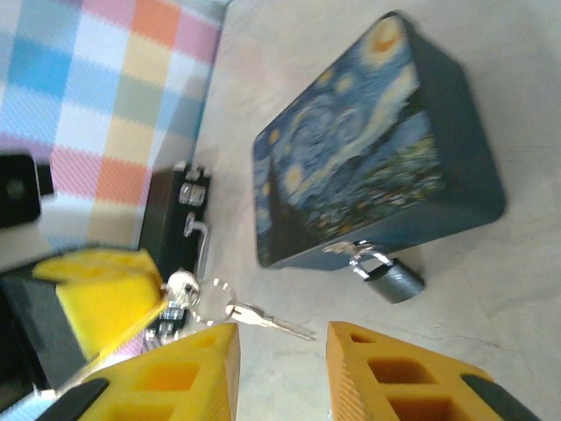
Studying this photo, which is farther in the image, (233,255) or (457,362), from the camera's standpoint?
(233,255)

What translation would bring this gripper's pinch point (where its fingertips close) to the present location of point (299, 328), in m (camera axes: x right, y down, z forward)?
(0.021, 0.082, 0.252)

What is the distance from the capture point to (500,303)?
0.654ft

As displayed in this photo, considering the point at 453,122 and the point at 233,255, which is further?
the point at 233,255

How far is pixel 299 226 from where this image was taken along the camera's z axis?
0.816ft

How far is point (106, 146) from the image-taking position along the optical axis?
70.1 cm

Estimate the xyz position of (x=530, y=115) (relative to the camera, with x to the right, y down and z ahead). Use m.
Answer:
(0.151, -0.057, 0.203)

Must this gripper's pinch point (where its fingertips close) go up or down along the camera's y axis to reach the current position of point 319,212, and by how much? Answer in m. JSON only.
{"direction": "up", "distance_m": 0.034}

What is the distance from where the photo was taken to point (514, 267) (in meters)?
0.20

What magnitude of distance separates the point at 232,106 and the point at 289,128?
338 millimetres

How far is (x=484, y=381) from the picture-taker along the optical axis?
61mm

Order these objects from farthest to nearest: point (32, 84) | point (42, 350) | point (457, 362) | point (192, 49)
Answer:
point (192, 49) > point (32, 84) > point (42, 350) > point (457, 362)

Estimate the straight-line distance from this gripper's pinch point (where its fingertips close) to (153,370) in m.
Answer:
0.04

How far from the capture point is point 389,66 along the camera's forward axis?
201mm

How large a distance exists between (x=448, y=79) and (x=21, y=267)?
0.26 meters

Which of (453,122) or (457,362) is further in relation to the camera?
(453,122)

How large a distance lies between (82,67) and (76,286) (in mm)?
670

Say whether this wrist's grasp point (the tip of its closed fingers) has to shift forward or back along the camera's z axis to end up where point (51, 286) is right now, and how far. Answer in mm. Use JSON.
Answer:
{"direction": "forward", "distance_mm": 49}

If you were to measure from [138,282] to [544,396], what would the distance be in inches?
8.24

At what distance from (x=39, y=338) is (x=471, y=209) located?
22.1 centimetres

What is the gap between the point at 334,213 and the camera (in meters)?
0.22

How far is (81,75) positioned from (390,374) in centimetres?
77.2

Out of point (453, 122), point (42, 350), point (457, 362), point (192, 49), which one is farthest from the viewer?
point (192, 49)

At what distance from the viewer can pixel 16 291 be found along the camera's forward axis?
0.15 meters

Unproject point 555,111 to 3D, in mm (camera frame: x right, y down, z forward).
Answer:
(158, -56, 193)

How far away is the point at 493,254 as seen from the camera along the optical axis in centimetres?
20.6

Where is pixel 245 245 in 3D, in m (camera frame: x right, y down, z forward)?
(-0.041, 0.045, 0.467)
